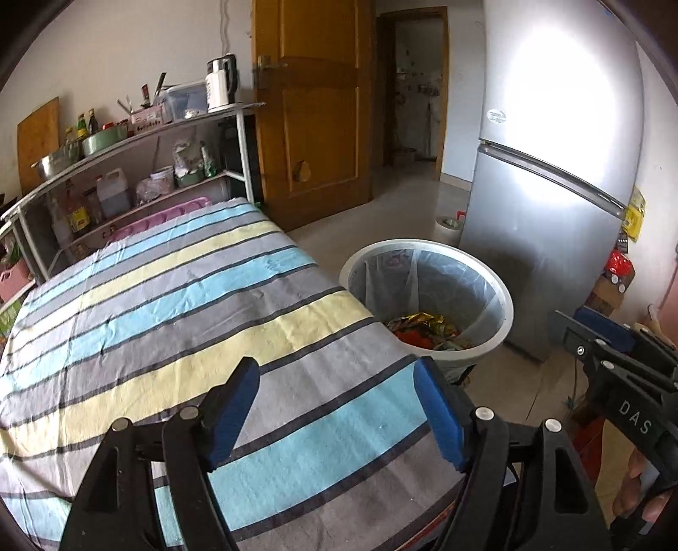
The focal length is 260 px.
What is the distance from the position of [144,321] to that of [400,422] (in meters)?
0.262

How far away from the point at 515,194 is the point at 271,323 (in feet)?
2.315

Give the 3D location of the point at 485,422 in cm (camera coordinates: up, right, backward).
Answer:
(-4.1, 4.7, -6.5)

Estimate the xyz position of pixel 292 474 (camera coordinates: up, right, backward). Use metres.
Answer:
(-0.109, -0.025, -0.126)

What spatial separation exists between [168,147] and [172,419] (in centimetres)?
145.7

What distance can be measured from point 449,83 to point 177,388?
108.08 inches

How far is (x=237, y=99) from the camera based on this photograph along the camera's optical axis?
74.1 centimetres

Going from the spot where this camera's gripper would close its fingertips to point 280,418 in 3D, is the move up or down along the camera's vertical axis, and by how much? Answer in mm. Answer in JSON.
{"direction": "down", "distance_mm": 49}

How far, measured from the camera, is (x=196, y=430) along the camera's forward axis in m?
0.063

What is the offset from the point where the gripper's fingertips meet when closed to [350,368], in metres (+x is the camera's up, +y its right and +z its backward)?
(-0.022, 0.011, -0.057)

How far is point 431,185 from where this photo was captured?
7.136 feet

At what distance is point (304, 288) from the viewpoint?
261 mm

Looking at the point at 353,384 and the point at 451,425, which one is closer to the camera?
the point at 451,425

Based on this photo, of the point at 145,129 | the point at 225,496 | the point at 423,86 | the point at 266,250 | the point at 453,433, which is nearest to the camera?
the point at 453,433

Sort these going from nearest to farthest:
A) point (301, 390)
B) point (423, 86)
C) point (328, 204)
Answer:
point (301, 390) < point (328, 204) < point (423, 86)

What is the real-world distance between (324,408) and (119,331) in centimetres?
23.5

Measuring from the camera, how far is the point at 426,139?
3060mm

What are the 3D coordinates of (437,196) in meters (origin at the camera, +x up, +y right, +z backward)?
(0.782, 0.843, -1.935)

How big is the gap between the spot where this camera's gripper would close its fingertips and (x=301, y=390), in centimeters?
6.0

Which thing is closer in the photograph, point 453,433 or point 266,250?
point 453,433

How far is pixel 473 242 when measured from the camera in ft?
2.419

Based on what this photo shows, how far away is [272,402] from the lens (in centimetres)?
16.5

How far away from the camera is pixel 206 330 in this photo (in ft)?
0.713

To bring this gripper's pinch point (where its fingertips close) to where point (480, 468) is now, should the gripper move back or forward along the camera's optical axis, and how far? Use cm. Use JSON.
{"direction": "back", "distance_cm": 8.3}

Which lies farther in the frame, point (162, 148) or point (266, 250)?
point (162, 148)

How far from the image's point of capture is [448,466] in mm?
124

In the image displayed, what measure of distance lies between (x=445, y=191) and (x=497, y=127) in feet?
5.640
